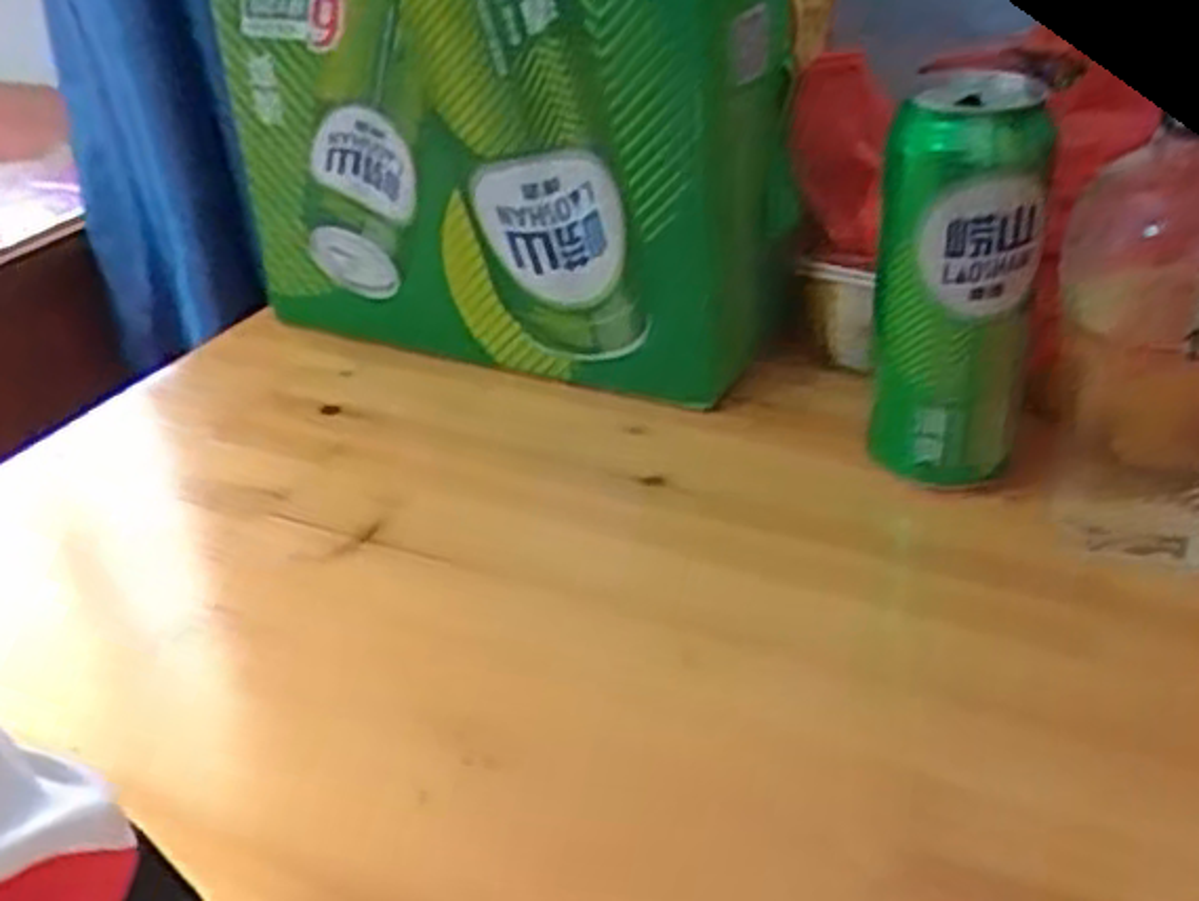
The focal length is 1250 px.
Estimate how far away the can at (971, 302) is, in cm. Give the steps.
Edge pixels: (979, 71), (931, 486)
Physical span ≈ 17.8 cm
Span in the image = √((979 − 931)² + (486 − 71)²) = 418 px
Depth = focal length × physical span / span in the image = 1250 × 17.8 / 418 = 53.2 cm
